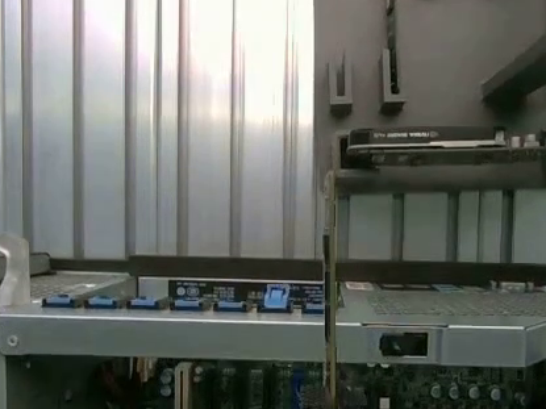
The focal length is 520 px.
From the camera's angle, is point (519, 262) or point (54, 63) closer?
point (519, 262)

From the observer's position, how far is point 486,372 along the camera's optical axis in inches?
13.60

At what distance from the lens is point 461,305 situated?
0.259 meters

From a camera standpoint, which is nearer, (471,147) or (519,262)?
(471,147)

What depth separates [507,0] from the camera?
1.190 feet

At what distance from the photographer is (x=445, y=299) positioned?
0.280 m

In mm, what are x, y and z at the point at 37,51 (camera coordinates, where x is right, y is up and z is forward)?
(-174, 113, 404)

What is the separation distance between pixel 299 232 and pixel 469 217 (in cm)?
12.4

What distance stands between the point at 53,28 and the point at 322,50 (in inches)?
7.93

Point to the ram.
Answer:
(332, 295)

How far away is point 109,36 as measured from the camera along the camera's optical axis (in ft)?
1.311

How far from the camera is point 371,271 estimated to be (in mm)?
359

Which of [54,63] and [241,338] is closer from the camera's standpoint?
[241,338]

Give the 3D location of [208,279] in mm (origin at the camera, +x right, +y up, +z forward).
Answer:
(-45, -53, 366)

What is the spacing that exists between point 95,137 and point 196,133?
0.076m

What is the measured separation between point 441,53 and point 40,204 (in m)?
0.313

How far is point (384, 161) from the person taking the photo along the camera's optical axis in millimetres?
328

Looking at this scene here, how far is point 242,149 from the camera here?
386 mm
